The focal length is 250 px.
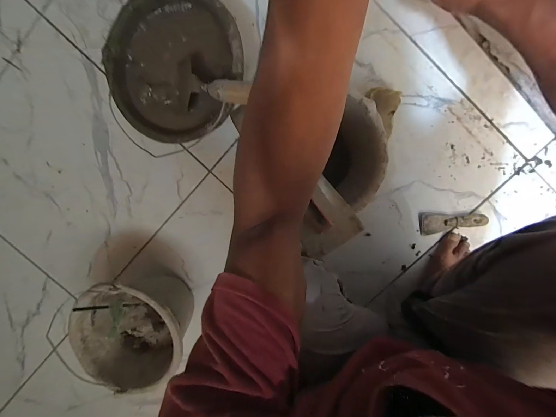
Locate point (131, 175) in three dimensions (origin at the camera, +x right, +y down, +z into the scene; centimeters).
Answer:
(-35.5, -8.0, 61.4)

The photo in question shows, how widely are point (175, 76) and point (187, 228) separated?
347 mm

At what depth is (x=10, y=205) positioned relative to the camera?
0.606 meters

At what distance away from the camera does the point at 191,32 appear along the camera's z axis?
0.439 metres

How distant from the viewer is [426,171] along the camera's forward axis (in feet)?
1.887

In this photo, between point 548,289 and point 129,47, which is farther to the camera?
point 129,47

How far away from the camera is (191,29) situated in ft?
1.437

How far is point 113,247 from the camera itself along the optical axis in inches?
25.38

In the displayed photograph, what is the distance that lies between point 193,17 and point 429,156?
544 mm

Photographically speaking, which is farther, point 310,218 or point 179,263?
point 179,263

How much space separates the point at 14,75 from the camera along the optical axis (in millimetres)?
587

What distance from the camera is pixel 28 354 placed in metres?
0.704

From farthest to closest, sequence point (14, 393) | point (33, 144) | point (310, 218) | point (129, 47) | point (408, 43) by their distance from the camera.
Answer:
point (14, 393) > point (33, 144) > point (408, 43) > point (129, 47) > point (310, 218)

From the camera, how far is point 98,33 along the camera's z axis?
0.565m

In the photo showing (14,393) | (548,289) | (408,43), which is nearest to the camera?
(548,289)

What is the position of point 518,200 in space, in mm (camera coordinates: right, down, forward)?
(544, -18, 574)

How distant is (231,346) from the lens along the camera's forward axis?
0.182 metres

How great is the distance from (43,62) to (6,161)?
26.2 cm

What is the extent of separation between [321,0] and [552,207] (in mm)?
755

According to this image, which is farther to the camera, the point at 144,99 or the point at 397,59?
the point at 397,59

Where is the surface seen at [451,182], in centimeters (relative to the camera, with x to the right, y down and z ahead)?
(39.2, -5.8, 57.4)

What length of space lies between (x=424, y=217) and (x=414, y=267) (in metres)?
0.124

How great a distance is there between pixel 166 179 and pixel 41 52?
38.0 cm
